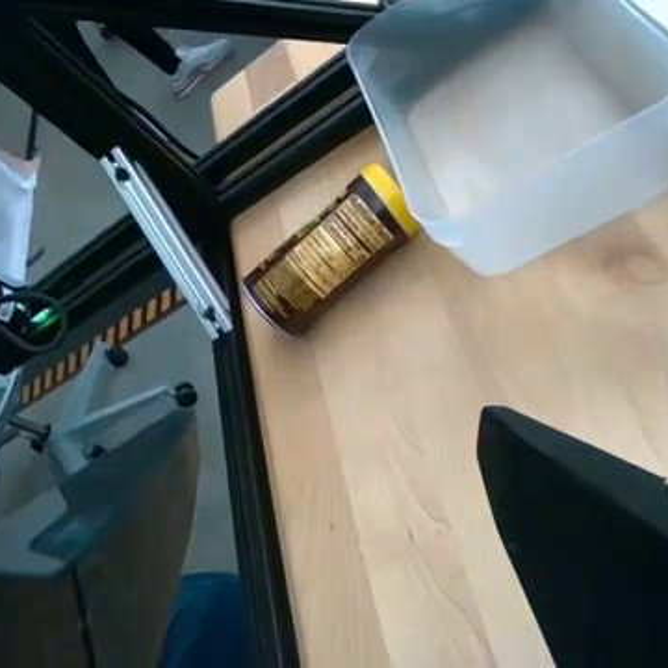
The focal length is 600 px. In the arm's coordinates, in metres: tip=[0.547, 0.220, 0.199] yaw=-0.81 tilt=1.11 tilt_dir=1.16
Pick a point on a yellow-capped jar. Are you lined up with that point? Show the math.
Yellow-capped jar: pixel (327, 251)
Spot straight below the gripper: (608, 608)
Offset right in the picture ≈ -0.085 m
Offset up in the picture ≈ 0.194 m
Picture right, in the arm's axes = (cos(yaw), sin(yaw)) = (cos(-0.81), sin(-0.81)) = (0.689, -0.724)
Picture up, in the arm's axes = (-sin(yaw), cos(yaw)) = (0.724, 0.689)
Move = offset right · picture right + offset up · picture up = -0.085 · (0.689, -0.724) + 0.194 · (0.724, 0.689) = (0.082, 0.195) m
Goal = tip + move = (0.547, 0.220) + (0.082, 0.195) = (0.629, 0.415) m
Length of the move = √(0.082² + 0.195²) = 0.212 m
Lined up (within 0.02 m)? 0.212 ≥ 0.02, so no
